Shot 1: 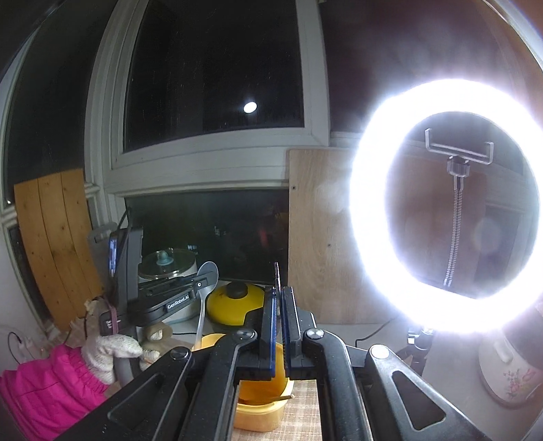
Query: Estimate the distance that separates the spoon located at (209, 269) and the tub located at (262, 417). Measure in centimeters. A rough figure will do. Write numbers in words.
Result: Twenty-two centimetres.
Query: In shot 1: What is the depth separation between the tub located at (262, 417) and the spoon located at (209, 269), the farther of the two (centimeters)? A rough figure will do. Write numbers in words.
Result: Thirteen centimetres.
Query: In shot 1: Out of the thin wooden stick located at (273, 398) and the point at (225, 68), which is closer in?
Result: The thin wooden stick located at (273, 398).
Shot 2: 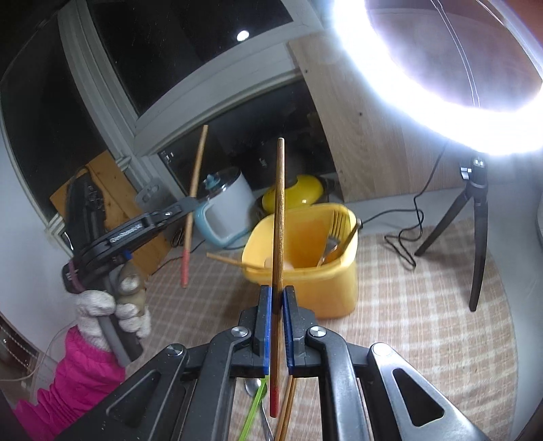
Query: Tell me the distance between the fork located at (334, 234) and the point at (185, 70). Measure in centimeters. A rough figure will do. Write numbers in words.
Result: Fifty-eight centimetres.
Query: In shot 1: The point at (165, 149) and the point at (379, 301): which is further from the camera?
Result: The point at (165, 149).
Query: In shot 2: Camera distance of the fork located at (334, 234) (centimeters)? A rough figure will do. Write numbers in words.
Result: Twenty-eight centimetres.
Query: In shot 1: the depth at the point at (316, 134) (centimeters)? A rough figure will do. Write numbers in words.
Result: Forty-four centimetres.
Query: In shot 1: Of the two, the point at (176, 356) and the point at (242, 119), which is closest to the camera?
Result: The point at (176, 356).
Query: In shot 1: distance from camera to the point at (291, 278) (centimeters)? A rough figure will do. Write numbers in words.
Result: Forty-eight centimetres.
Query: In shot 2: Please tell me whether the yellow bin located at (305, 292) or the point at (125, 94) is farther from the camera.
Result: The point at (125, 94).
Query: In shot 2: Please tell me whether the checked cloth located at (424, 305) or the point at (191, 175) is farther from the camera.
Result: The point at (191, 175).
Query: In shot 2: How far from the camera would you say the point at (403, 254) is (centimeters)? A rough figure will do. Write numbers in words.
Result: Thirty-two centimetres.
